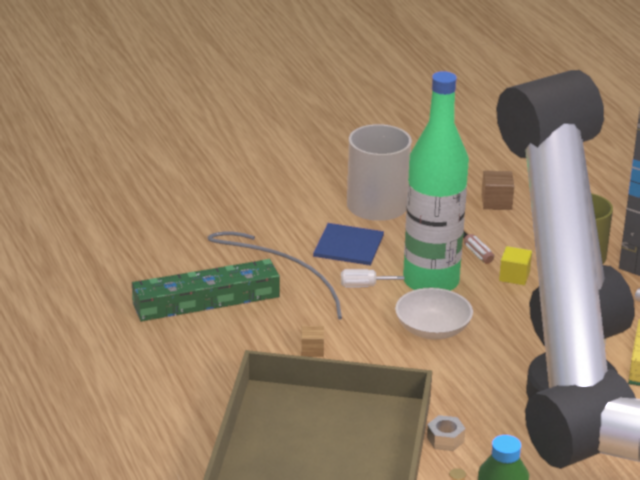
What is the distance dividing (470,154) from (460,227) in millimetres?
371

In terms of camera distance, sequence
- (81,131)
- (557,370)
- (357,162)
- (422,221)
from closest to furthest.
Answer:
1. (557,370)
2. (422,221)
3. (357,162)
4. (81,131)

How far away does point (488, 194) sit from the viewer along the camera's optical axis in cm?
250.2

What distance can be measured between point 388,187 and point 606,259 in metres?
0.314

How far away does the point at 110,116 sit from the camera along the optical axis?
8.942 feet

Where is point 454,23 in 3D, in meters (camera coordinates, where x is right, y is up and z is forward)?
(0.230, 0.370, 3.029)

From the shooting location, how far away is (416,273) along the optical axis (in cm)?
232.5

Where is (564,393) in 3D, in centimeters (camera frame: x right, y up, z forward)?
(25.8, -16.2, 187.3)

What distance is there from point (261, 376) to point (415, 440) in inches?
8.39

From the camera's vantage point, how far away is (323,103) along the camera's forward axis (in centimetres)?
277.5

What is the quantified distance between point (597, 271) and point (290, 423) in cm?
40.1

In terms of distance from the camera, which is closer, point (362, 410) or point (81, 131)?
point (362, 410)

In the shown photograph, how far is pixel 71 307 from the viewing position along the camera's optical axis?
7.517ft

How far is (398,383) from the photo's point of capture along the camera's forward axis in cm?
213.1

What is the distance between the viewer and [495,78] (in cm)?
285.9

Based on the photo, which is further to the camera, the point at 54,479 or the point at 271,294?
the point at 271,294

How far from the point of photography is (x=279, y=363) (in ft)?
7.029
